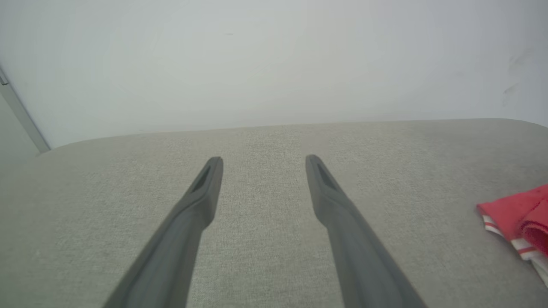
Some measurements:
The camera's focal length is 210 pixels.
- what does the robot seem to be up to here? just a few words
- probably handling or folding cloth
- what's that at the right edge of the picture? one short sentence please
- it's a piece of red cloth with white stripes, only partly in view.
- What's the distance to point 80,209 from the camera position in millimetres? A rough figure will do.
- Approx. 229 mm.
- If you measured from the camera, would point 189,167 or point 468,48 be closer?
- Point 189,167.
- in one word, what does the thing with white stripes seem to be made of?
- fabric
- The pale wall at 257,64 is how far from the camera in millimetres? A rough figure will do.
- Approx. 514 mm.
